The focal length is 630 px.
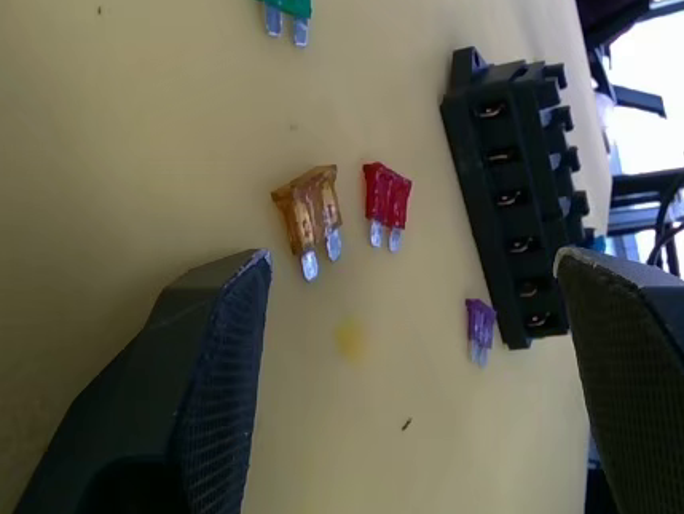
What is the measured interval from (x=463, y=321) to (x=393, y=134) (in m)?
0.063

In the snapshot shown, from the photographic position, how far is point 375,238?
0.146 m

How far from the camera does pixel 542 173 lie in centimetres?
19.9

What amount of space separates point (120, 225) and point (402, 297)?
0.086m

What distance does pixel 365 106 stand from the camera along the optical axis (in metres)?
0.153

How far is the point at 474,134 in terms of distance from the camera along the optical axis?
19.4 centimetres

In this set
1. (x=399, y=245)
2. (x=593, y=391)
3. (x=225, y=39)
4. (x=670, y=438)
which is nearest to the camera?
(x=670, y=438)

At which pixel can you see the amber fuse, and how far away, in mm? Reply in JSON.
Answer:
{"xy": [310, 214], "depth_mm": 120}

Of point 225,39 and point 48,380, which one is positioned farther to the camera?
point 225,39

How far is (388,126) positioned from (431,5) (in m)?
0.067

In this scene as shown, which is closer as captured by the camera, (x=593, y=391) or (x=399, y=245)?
(x=593, y=391)

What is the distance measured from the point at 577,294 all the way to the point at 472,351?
0.103m

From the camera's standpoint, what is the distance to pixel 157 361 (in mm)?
67

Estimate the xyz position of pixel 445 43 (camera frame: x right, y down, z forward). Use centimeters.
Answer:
(3.6, -7.4, 21.3)

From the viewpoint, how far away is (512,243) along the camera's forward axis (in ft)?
0.681

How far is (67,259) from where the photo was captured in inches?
3.02

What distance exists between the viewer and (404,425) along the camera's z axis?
0.480 feet

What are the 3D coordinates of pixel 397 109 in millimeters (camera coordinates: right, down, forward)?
(15, -40, 170)
